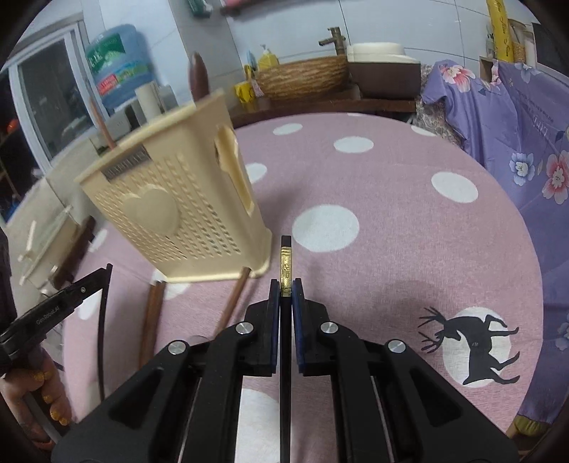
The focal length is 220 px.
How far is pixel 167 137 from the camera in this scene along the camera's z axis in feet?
0.340

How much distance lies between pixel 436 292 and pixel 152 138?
232 mm

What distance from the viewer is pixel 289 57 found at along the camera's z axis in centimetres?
85.5

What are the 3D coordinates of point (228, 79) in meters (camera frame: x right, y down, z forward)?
(-0.282, -0.745, 0.873)

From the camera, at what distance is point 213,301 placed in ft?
0.639

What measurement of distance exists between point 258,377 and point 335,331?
10.5cm

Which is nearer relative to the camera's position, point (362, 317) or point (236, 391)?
point (236, 391)

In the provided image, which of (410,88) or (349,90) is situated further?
(349,90)

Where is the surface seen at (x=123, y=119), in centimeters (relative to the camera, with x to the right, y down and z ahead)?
(-61.6, -41.9, 58.4)

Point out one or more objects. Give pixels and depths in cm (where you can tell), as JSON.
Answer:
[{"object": "gold band", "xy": [285, 265]}, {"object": "brown utensil handle", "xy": [235, 299], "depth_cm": 17.0}, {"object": "purple floral cloth", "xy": [526, 150]}]

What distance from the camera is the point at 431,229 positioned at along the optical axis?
188 millimetres

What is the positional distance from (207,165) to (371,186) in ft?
0.677

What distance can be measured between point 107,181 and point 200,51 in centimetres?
95.0

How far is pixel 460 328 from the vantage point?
115 mm

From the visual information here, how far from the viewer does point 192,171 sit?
0.402 feet

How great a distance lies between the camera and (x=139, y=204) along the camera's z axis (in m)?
0.140

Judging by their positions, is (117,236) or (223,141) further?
(117,236)

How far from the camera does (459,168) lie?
0.240m
